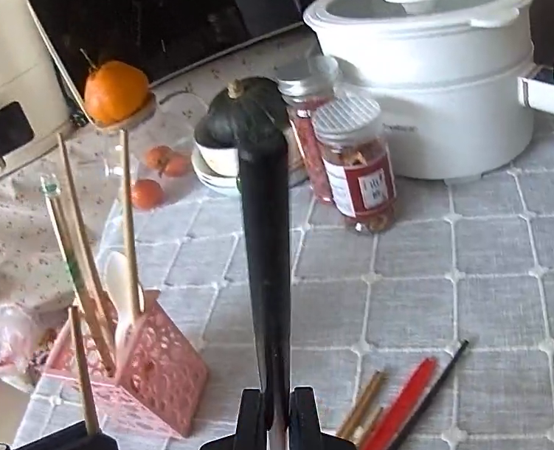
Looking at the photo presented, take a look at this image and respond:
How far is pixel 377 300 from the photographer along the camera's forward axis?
362mm

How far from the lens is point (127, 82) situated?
19.33 inches

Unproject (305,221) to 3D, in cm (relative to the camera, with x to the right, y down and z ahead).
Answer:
(2.9, -0.3, 46.5)

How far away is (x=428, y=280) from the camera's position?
1.179 feet

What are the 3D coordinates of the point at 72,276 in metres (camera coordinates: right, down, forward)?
(-0.151, 0.035, 0.311)

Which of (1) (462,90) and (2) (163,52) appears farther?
(2) (163,52)

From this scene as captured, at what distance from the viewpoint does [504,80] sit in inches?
14.06

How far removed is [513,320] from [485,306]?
0.085ft

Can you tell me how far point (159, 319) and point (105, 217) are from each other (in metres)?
0.48

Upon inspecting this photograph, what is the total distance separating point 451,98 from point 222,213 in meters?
0.28

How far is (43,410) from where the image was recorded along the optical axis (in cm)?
37.8

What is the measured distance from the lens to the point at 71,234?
0.31m

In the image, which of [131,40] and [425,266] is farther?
[131,40]

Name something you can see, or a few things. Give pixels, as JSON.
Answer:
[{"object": "black chopstick", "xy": [266, 240]}]

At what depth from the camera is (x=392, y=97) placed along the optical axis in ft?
1.27

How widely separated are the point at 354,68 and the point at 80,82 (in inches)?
15.39

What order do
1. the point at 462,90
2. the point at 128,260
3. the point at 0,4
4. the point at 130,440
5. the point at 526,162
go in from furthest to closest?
the point at 0,4, the point at 526,162, the point at 462,90, the point at 130,440, the point at 128,260

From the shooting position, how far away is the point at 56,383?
40.0 cm
